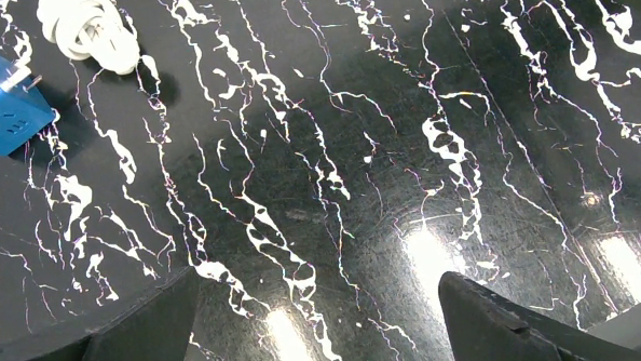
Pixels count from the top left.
With respect to the gripper tips, the lateral displacement of the blue adapter is 25.0 centimetres left.
The forward distance from the fingertips along the gripper's pointing direction to the blue adapter is 20.7 centimetres.
